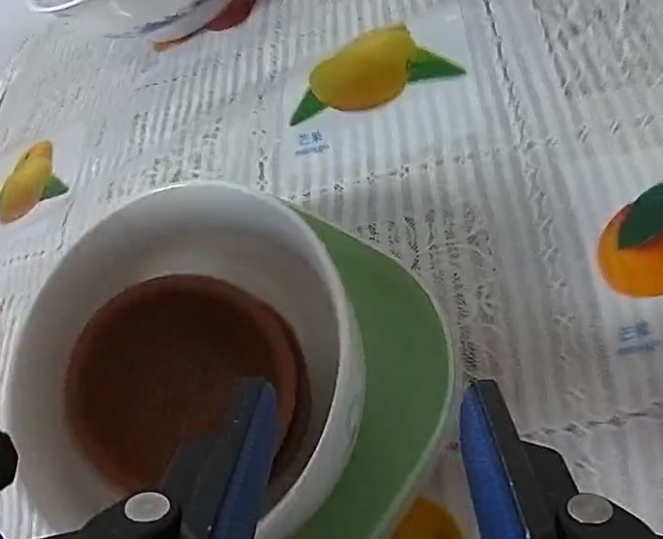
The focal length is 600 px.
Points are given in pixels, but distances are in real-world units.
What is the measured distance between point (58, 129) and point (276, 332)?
0.300m

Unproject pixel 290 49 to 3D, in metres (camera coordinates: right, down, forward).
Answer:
(-0.025, -0.127, 0.329)

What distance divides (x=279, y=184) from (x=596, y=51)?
16.6cm

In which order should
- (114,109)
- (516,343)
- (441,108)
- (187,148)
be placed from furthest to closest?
(114,109)
(187,148)
(441,108)
(516,343)

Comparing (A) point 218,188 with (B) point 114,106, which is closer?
(A) point 218,188

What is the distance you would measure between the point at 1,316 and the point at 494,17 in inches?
12.81

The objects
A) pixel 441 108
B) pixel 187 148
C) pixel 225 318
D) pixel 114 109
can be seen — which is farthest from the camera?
pixel 114 109

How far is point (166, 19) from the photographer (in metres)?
0.346

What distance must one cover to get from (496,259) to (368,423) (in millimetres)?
92

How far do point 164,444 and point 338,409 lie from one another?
61 millimetres

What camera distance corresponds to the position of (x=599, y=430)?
180 mm

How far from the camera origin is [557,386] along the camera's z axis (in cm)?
19.3

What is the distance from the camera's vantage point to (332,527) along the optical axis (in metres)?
0.160

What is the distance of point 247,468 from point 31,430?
12.0 cm

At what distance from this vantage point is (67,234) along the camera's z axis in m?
0.325

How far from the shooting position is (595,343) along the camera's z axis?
0.194 meters

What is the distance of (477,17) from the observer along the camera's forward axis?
0.924 ft

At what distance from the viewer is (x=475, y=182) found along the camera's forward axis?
0.242 metres

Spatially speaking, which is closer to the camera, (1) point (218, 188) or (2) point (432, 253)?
(1) point (218, 188)

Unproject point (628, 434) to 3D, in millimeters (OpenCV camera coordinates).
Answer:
(98, 56, 176)

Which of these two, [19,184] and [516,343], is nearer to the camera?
[516,343]

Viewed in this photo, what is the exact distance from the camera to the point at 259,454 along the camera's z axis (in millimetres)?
98

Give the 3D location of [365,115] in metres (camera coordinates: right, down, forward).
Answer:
(0.016, -0.074, 0.280)
